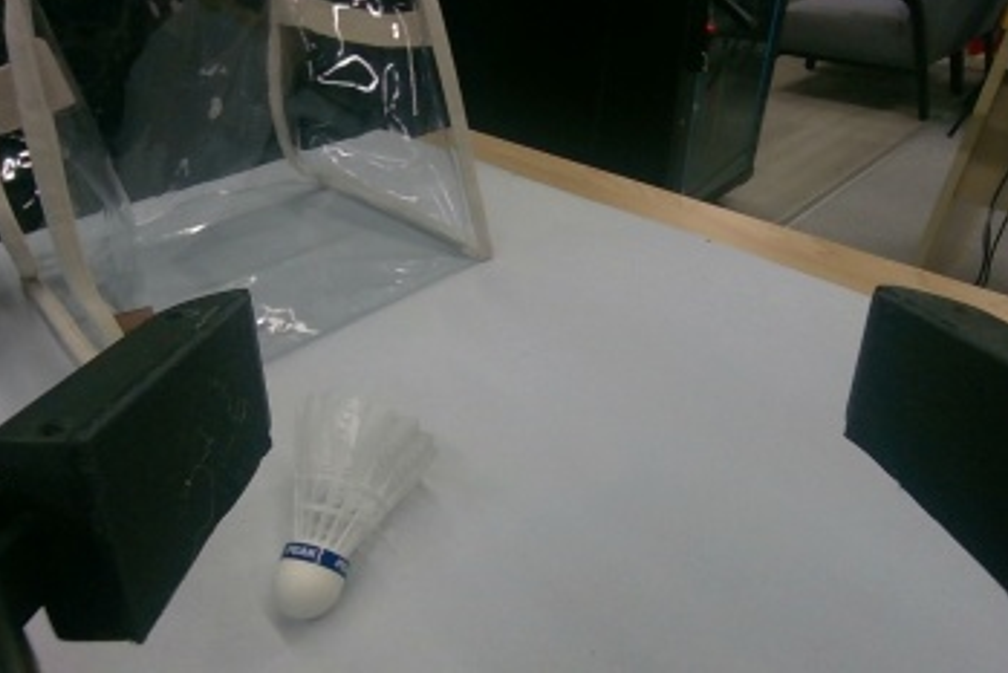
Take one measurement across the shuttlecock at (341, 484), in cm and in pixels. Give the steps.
Physical size ≈ 7.9 cm
Edge pixels: (280, 608), (379, 409)
Size in the image = √((379 - 280)² + (608 - 409)²) = 222 px
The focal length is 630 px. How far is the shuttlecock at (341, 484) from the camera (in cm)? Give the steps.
Depth = focal length · physical size / size in the image = 630 · 7.9 / 222 = 22.4 cm
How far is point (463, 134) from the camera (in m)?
0.421
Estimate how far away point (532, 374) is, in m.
0.351
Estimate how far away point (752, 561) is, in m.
0.253
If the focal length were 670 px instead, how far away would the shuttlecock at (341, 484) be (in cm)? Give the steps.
Depth = focal length · physical size / size in the image = 670 · 7.9 / 222 = 23.8 cm
